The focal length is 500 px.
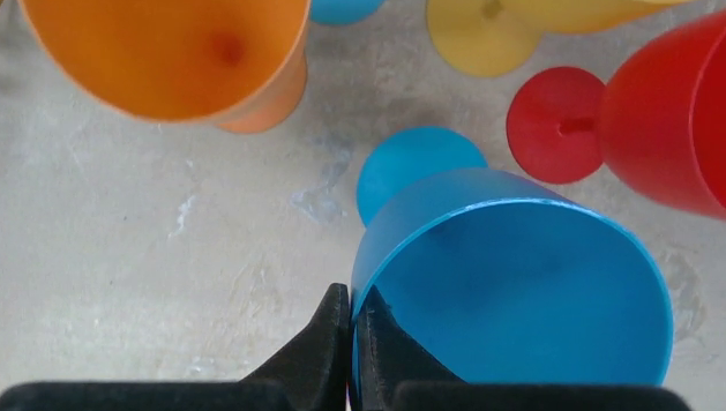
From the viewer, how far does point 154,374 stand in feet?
1.044

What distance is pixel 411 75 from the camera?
31.8cm

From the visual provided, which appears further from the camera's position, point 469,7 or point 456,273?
point 469,7

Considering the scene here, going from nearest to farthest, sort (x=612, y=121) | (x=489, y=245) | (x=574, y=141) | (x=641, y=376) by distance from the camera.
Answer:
(x=641, y=376) < (x=489, y=245) < (x=612, y=121) < (x=574, y=141)

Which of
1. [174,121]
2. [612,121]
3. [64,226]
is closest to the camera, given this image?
[174,121]

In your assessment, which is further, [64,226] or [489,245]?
[64,226]

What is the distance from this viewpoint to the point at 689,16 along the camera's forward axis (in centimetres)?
33.2

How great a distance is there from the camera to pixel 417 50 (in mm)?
317

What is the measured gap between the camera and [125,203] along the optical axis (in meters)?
0.307

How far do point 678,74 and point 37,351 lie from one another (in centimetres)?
36.9

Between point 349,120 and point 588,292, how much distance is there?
202mm

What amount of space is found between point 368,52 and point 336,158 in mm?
67

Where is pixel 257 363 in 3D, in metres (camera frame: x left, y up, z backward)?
(0.070, -0.104, -0.325)

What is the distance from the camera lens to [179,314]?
0.317 meters

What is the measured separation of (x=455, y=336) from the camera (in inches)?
6.67

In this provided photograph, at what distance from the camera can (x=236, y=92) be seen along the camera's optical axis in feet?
0.804

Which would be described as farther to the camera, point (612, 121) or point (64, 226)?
point (64, 226)

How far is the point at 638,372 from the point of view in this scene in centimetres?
12.7

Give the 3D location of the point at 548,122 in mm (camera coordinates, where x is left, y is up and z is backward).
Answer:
(-119, 52, -326)

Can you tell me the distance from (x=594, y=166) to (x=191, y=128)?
0.259 metres

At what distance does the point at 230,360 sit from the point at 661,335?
26.7 centimetres

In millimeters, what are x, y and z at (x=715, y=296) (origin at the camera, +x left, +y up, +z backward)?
(-252, -65, -354)

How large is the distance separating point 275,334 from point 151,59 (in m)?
0.190
